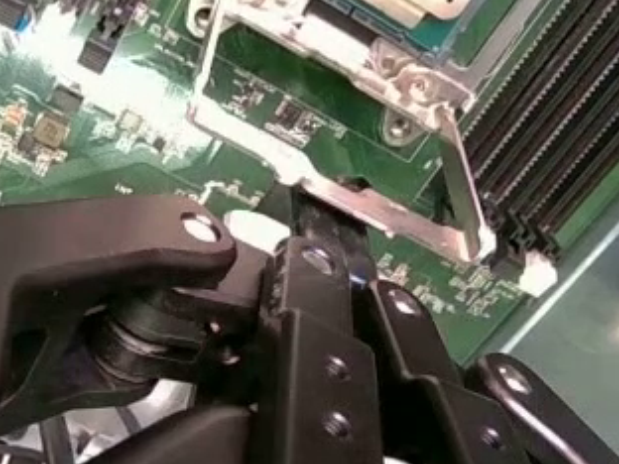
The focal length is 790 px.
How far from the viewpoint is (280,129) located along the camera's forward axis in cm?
20.1

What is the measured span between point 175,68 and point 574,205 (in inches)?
4.34

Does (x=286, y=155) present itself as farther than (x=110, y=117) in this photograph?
No

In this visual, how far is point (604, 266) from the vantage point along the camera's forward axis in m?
0.215

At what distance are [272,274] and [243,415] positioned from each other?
0.115 ft

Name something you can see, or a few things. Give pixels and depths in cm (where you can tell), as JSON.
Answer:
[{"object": "locking lever", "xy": [469, 189]}, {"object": "cpu cover", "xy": [395, 217], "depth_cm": 16.5}]

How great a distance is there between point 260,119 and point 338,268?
7.6 centimetres

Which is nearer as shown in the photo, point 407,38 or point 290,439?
point 290,439

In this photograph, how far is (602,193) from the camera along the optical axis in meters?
0.214

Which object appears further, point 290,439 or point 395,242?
point 395,242

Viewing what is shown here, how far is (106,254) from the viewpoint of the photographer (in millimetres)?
96

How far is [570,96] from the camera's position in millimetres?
200

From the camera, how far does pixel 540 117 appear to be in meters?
0.201

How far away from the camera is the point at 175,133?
19.9 cm

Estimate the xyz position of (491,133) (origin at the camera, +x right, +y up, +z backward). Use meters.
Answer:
(0.046, 0.025, -0.203)

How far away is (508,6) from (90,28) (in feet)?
0.321

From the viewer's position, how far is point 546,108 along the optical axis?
0.200 metres

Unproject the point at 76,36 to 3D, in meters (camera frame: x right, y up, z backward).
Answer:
(-0.056, 0.047, -0.185)
